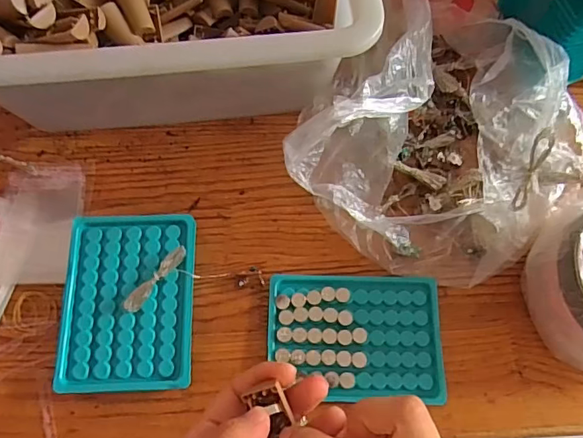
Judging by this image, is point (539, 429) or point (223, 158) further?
point (223, 158)

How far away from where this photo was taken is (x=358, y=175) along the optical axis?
379 millimetres

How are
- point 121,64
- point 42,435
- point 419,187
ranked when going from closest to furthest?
point 121,64
point 42,435
point 419,187

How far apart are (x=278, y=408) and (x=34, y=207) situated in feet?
0.935

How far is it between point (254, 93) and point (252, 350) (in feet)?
0.695

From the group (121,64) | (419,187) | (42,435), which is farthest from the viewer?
(419,187)

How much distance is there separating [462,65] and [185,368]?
342 mm

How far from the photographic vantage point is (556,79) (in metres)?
0.341

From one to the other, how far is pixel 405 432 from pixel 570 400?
0.228m

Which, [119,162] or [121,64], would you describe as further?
[119,162]

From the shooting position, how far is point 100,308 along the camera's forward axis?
0.370 m

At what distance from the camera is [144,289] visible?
0.368 metres

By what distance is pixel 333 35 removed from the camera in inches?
13.10

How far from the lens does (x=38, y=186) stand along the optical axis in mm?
417

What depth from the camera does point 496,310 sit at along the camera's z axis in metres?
0.390

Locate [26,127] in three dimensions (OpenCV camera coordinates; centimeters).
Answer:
(-23.5, -8.1, 43.6)

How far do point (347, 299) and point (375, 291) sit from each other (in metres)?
0.025

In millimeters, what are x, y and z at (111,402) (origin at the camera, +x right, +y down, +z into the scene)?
(-133, 136, 364)

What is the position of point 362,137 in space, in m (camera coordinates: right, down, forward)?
(0.054, -0.062, 0.373)

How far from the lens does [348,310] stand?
38.1 cm

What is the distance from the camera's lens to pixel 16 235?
39.0 cm

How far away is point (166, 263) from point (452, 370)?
0.760ft

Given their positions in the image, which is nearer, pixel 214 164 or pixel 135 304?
pixel 135 304
